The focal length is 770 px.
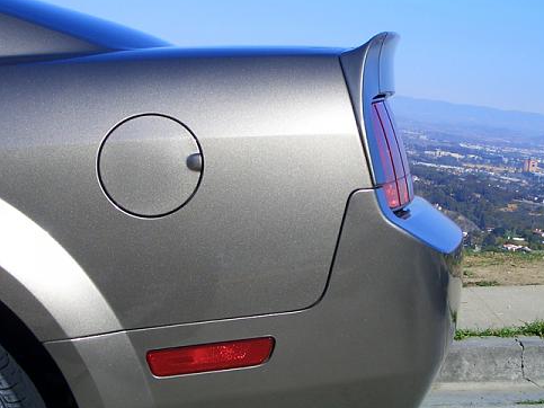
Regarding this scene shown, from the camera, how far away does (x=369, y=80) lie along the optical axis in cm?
196

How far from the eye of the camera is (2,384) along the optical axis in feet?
5.95

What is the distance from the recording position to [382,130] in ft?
6.61

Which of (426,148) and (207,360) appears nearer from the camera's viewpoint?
(207,360)

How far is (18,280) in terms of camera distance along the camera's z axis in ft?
5.64

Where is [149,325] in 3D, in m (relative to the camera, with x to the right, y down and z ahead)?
(-0.28, 0.28, 1.79)

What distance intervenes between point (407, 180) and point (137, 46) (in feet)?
2.88

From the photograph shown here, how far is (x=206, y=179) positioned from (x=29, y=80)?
19.5 inches

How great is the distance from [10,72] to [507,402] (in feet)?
9.39

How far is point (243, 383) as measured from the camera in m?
1.85

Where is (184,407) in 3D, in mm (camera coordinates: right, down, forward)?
(-209, 484, 1845)

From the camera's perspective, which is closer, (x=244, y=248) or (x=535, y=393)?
(x=244, y=248)

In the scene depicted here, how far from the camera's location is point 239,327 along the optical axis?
181 cm

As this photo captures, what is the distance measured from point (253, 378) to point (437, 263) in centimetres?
54

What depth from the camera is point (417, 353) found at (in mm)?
1912

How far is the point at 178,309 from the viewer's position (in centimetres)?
179

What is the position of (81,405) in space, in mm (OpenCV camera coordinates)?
(-448, 473, 1823)

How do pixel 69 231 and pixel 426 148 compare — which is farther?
pixel 426 148

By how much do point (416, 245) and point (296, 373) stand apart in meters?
0.42

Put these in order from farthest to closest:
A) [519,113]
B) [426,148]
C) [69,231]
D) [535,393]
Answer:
[519,113] → [426,148] → [535,393] → [69,231]

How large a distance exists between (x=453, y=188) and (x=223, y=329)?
20.6 feet

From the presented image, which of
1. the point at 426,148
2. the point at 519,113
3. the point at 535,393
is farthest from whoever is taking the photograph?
the point at 519,113

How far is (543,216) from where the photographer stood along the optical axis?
10.3m
